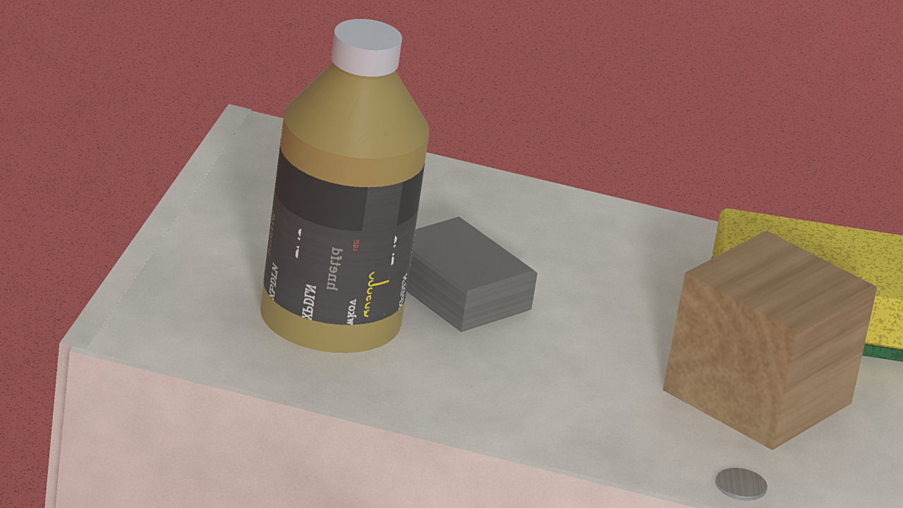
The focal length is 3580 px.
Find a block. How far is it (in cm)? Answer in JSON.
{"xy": [468, 275], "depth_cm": 165.4}
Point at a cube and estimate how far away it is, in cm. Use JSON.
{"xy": [769, 339], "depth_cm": 158.1}
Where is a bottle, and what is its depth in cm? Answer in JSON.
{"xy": [346, 199], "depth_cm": 158.3}
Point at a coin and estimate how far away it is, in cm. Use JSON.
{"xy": [741, 484], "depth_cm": 156.9}
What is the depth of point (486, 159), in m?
2.806
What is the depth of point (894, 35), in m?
3.098
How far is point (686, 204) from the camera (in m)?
2.784
